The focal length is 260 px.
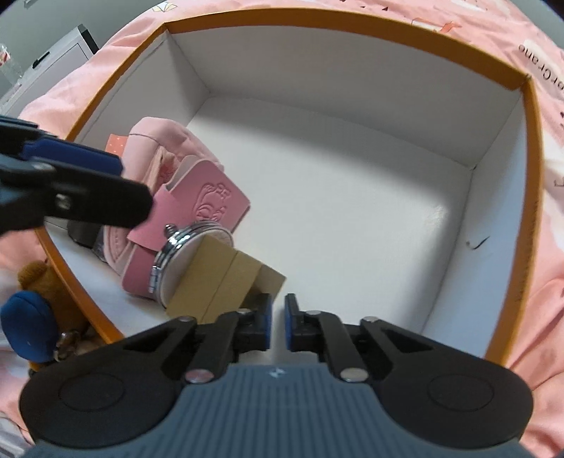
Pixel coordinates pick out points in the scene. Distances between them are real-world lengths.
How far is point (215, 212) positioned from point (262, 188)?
0.052 meters

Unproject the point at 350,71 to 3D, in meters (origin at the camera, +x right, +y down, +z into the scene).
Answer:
(0.054, -0.123, 0.163)

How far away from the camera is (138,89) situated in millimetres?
201

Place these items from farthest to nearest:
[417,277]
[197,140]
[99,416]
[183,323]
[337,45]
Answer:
[197,140]
[417,277]
[337,45]
[183,323]
[99,416]

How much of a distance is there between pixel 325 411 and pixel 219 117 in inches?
11.28

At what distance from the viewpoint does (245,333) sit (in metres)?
0.091

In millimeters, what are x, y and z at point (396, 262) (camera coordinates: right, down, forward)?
(87, 18, 182)

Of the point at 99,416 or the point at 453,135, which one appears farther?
the point at 453,135

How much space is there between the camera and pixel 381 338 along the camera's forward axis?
0.247 feet

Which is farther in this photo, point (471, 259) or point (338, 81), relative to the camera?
point (338, 81)

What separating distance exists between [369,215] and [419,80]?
4.31 inches

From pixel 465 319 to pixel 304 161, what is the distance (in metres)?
0.176

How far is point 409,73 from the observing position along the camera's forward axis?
135 millimetres

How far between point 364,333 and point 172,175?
0.545 ft

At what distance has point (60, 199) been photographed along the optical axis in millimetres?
68

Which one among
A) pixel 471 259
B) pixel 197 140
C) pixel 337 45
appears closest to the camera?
pixel 471 259

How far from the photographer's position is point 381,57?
0.444ft

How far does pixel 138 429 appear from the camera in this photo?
3.5 centimetres

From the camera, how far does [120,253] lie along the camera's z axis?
16.1 cm

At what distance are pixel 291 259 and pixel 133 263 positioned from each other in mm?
114

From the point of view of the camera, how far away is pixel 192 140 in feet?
0.641

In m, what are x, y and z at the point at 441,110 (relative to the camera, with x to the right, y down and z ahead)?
(0.117, -0.091, 0.147)

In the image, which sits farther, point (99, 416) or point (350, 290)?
point (350, 290)
